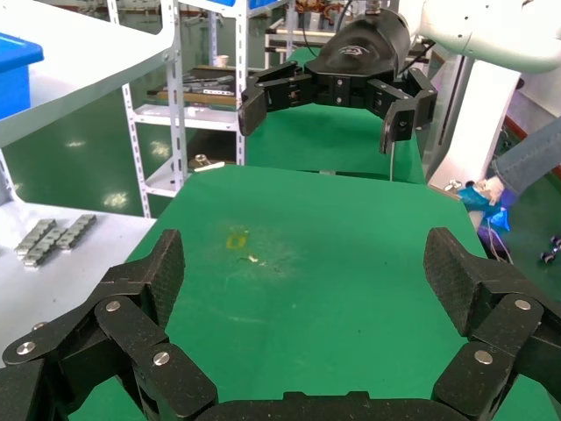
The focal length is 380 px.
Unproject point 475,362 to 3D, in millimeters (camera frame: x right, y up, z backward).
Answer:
(43, -34, -84)

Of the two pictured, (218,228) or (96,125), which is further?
(96,125)

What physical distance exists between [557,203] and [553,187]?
0.898ft

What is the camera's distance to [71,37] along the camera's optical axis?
611mm

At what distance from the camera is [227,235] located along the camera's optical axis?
0.692 meters

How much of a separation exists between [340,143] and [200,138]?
1.732 m

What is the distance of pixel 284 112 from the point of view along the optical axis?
139.8cm

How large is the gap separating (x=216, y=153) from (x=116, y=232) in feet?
6.489

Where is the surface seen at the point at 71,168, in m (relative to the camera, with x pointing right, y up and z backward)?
(-1.400, 0.279, -2.527)

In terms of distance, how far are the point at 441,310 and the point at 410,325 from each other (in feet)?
0.211

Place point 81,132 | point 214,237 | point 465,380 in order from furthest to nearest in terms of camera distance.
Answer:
point 81,132
point 214,237
point 465,380

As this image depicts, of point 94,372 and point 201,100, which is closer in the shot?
point 94,372

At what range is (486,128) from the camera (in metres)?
1.818

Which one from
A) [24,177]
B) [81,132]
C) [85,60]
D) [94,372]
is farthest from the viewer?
[81,132]

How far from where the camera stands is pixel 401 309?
576 millimetres

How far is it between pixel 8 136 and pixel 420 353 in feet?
1.784

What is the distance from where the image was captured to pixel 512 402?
17.88 inches

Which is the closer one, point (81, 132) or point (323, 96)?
point (323, 96)

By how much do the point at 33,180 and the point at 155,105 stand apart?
4.484 feet

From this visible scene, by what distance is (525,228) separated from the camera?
8.001ft

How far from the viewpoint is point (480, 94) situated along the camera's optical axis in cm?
178.0

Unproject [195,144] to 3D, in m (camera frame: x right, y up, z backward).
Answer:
(-0.634, 0.495, -2.853)

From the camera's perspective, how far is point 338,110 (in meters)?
1.394
